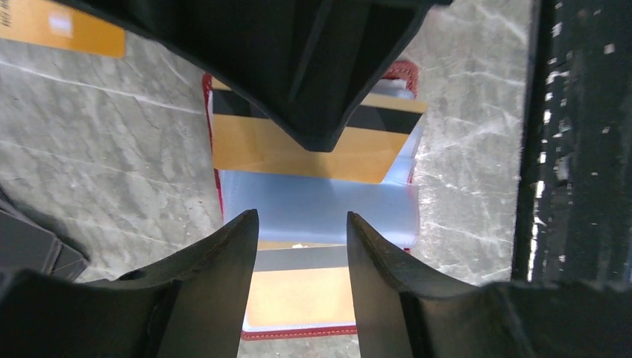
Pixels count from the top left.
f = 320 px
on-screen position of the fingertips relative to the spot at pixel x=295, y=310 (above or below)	above
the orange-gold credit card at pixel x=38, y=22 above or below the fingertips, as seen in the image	above
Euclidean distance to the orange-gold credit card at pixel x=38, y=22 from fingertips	0.147 m
